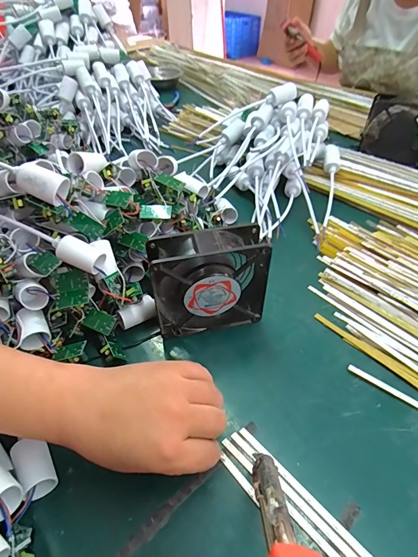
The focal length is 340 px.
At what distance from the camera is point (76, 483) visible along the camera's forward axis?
0.946 ft

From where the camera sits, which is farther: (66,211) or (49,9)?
(49,9)

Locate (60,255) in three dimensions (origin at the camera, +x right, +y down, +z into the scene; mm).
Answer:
(-151, -24, 344)

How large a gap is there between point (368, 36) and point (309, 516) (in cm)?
112.4

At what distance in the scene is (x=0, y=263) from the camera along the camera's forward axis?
0.325 m

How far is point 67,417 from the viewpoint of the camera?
24.1cm

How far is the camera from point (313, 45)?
0.965 metres

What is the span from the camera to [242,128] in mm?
632

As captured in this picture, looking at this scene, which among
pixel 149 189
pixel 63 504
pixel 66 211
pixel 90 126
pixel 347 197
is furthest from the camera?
pixel 90 126

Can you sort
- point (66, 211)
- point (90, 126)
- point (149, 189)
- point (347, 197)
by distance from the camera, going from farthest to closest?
point (90, 126), point (347, 197), point (149, 189), point (66, 211)

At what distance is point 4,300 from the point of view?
354mm

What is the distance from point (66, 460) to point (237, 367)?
18.0 cm

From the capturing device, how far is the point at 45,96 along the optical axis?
0.744m

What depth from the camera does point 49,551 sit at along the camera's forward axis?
255 millimetres

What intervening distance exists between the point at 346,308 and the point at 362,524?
0.741 ft

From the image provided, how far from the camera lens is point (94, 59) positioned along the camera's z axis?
2.407 ft

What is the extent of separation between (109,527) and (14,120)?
1.811 ft

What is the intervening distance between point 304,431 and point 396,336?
0.534 ft

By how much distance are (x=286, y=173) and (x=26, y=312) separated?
1.484 ft

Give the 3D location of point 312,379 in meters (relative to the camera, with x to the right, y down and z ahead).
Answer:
(0.107, 0.105, 0.350)

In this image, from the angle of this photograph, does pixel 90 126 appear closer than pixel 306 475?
No

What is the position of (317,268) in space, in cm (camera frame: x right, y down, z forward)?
(15.1, -1.4, 47.1)

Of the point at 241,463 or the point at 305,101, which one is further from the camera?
the point at 305,101
